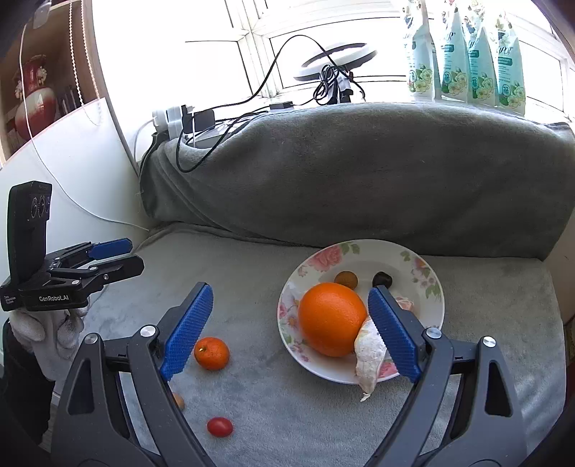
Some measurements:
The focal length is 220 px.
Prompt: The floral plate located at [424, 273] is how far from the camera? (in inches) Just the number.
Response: 8.3

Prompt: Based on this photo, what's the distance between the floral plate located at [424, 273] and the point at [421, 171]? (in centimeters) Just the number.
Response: 11.2

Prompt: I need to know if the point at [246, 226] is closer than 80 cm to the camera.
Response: Yes.

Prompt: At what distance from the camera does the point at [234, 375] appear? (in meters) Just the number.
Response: 0.197

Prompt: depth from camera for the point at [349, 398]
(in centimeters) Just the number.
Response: 15.4

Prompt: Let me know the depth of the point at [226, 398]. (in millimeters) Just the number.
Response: 174

